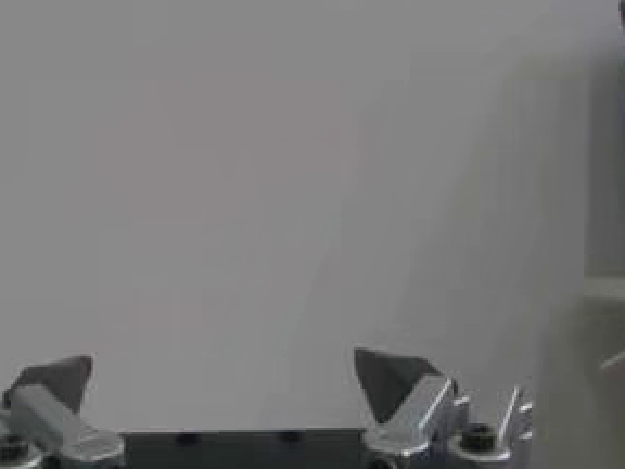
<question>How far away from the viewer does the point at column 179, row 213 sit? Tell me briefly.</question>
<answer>Roughly 58.8 centimeters.</answer>
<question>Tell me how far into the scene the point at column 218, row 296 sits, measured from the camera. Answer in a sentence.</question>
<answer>I'd say 59.8 centimeters.</answer>
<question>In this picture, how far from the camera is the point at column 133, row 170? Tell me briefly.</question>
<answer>Maybe 57.6 centimeters.</answer>
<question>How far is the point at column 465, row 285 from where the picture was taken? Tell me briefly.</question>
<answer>67.7 centimeters from the camera.</answer>
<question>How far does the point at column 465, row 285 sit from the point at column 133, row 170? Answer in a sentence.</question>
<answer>I get 31.7 centimeters.</answer>
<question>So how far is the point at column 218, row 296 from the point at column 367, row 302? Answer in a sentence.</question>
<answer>My estimate is 13.4 centimeters.</answer>
